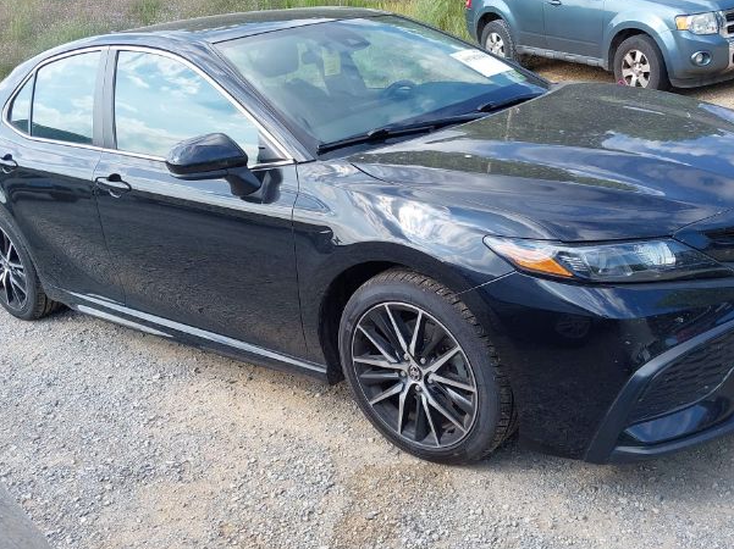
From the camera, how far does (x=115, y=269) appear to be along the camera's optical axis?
15.2ft

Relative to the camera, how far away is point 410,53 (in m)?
4.56

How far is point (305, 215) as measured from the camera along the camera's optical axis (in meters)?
3.68

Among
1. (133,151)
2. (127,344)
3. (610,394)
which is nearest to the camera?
(610,394)

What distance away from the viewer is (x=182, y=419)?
4369 millimetres

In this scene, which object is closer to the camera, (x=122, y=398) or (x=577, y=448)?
(x=577, y=448)

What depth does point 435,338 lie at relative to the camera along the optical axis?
11.2 ft

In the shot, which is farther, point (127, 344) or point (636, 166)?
point (127, 344)

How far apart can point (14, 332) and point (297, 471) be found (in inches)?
105

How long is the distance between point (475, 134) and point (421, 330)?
92cm

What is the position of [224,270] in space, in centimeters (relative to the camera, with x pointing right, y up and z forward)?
(-61, 2, 407)

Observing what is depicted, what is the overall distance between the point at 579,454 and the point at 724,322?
0.64m

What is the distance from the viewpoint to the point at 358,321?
3607 mm

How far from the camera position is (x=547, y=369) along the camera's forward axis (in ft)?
10.2

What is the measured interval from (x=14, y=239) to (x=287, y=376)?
75.6 inches

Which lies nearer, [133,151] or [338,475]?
[338,475]

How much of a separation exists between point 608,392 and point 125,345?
3104 mm

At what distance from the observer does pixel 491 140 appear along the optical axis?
3.76 meters

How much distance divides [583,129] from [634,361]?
1.19 metres

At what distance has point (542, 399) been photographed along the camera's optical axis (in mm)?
3172

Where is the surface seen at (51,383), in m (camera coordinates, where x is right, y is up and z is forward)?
(-1.62, -0.56, 4.95)

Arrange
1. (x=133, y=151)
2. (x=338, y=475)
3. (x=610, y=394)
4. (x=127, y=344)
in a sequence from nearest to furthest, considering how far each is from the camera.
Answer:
(x=610, y=394) → (x=338, y=475) → (x=133, y=151) → (x=127, y=344)

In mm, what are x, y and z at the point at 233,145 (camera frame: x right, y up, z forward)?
(-524, 508, 3750)
